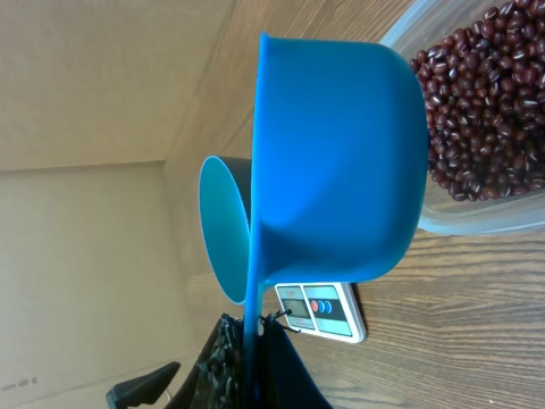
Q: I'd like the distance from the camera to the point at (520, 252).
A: Roughly 22.8 cm from the viewpoint.
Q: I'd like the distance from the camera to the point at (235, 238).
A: Roughly 48.1 cm from the viewpoint.
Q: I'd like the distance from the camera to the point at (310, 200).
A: Roughly 8.0 cm from the viewpoint.
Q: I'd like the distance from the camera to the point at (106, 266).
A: Roughly 105.2 cm from the viewpoint.
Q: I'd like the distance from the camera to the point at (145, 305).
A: Roughly 109.7 cm from the viewpoint.
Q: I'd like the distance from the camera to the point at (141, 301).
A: Roughly 109.1 cm from the viewpoint.
